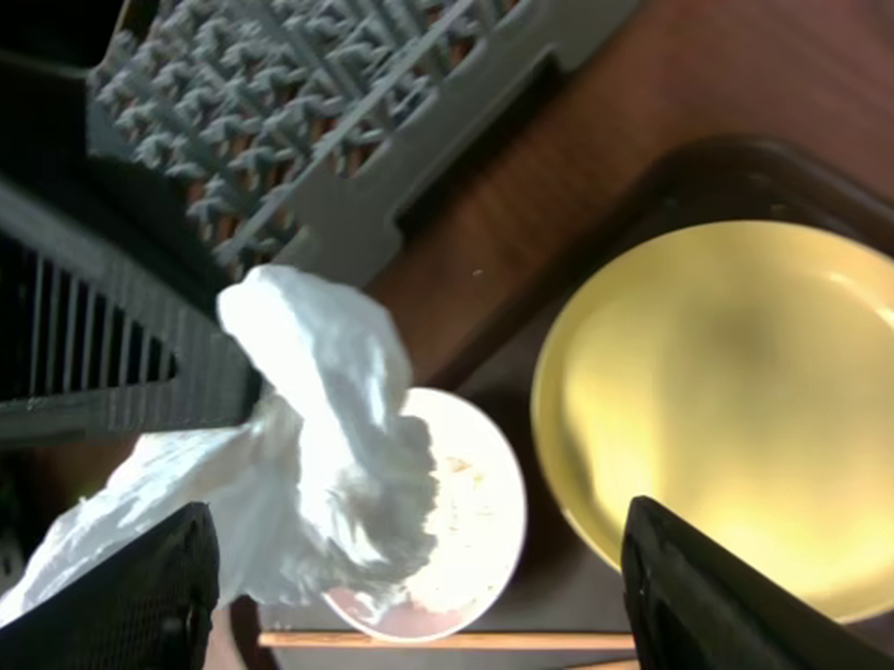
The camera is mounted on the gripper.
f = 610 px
What two moves in the plane at right angles to the fingers would put the TCP in line with the brown tray at (725, 179)? right: 6.7 inches / up: 0.4 inches
Tell me whether the jaws would still fall short of the yellow plate at (768, 389) once pushed 4.1 inches along their axis. yes
How should I move, left or right, to get my gripper in line with the yellow plate at (768, 389)? right
In gripper-forward terms, how far away is the brown tray at (725, 179) from the tips? 10.3 inches
